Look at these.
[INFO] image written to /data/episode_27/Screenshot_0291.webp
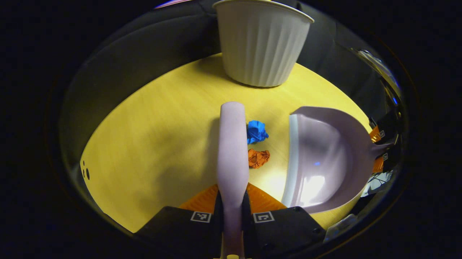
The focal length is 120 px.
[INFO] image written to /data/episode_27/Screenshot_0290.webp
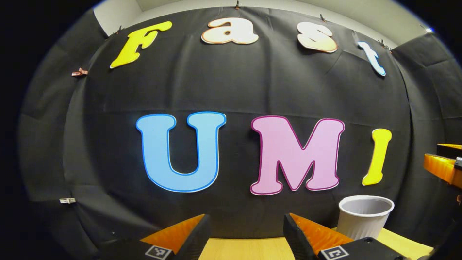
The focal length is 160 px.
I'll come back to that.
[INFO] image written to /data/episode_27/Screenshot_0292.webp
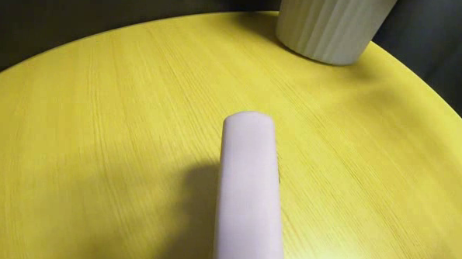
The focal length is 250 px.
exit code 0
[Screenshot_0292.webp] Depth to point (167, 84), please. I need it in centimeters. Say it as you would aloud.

Thirty-two centimetres

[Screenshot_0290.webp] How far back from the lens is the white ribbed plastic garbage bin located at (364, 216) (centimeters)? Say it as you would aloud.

Twenty-six centimetres

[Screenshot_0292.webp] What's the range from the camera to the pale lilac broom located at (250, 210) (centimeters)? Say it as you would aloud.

Twelve centimetres

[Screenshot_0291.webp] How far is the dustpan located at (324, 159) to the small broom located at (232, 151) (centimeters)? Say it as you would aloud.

Nineteen centimetres

